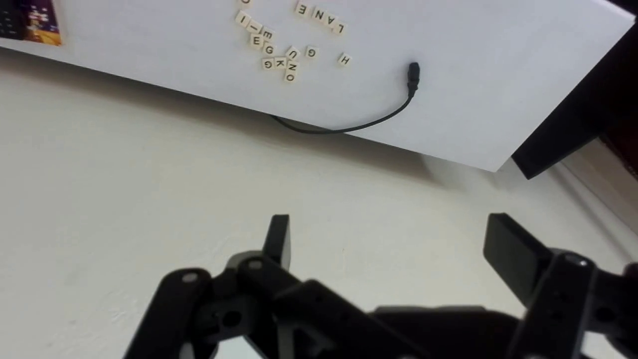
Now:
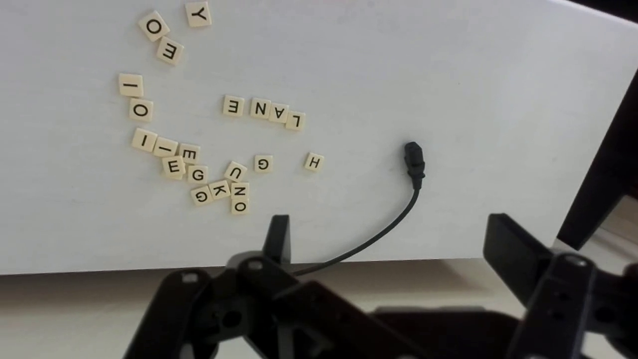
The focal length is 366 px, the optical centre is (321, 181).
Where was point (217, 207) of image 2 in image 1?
[276, 74]
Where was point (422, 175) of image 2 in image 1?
[416, 88]
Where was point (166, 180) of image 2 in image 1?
[249, 48]
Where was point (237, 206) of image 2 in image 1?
[288, 77]
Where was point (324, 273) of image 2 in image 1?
[333, 140]
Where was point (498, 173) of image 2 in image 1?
[474, 101]
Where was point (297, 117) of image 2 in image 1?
[341, 26]
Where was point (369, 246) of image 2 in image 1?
[366, 128]
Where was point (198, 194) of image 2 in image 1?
[266, 62]
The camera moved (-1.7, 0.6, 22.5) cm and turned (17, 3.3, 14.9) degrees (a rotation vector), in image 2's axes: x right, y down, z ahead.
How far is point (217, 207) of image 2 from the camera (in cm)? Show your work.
Same point in image 1: (276, 74)
Lens distortion: small
Without the rotation = (276, 74) rotated by (-17, -3.3, -14.9) degrees = (245, 201)
Parallax in x = 245 - 217 = 28 px
Pixels from centre = 245 - 321 = -76 px
Depth = (focal length * move right - pixels from centre * move ahead) / parallax = (366 * (-1.7) - (-76) * 22.5) / 28 = (-622.2 - (-1710)) / 28 = 1087.8 / 28 = 38.9 cm
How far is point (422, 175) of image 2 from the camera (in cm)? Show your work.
Same point in image 1: (416, 88)
Lens distortion: small
Without the rotation = (416, 88) rotated by (-17, -3.3, -14.9) degrees = (379, 180)
Parallax in x = 379 - 422 = -43 px
Pixels from centre = 379 - 321 = 58 px
Depth = (focal length * move right - pixels from centre * move ahead) / parallax = (366 * (-1.7) - 58 * 22.5) / (-43) = (-622.2 - 1305) / (-43) = -1927.2 / (-43) = 44.8 cm
